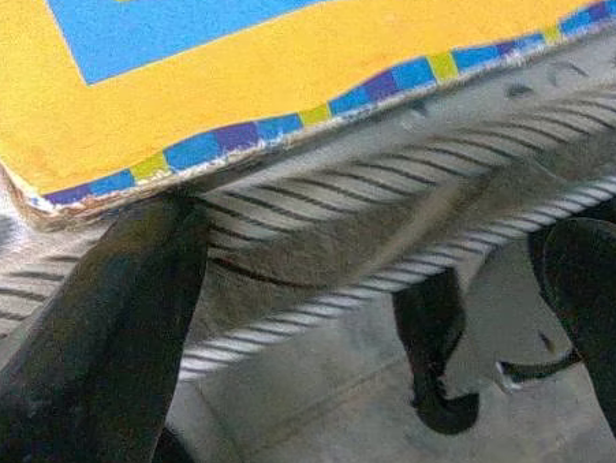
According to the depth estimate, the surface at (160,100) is 88 mm from the camera.
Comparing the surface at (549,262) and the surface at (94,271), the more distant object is the surface at (549,262).
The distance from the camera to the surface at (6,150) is 86 mm.
